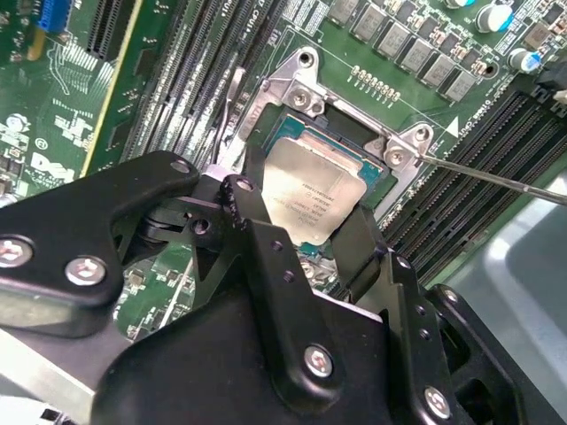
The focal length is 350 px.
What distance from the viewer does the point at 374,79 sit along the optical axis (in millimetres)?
135

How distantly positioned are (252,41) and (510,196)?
0.128m

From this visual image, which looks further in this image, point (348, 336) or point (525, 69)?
point (525, 69)

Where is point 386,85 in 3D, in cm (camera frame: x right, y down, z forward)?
(4.1, -4.8, 13.6)

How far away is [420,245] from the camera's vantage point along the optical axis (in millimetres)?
170

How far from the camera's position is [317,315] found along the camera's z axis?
7.4 cm

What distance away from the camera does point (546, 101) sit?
0.128m

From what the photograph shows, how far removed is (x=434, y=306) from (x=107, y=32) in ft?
0.476

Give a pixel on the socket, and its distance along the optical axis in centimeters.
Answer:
(332, 133), 14.4 centimeters

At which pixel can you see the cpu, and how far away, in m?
(312, 197), 0.150 m

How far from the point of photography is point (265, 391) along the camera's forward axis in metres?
0.061

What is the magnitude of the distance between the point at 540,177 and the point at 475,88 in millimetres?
53

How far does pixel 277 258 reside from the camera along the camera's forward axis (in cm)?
8.5

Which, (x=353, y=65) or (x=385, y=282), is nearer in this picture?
(x=385, y=282)

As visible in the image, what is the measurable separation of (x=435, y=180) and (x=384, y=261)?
52 millimetres

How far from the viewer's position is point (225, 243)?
0.102 metres

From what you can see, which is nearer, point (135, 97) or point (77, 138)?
point (135, 97)

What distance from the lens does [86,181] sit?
0.083 m

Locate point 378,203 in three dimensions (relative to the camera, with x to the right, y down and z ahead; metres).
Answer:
(0.044, -0.003, 0.160)
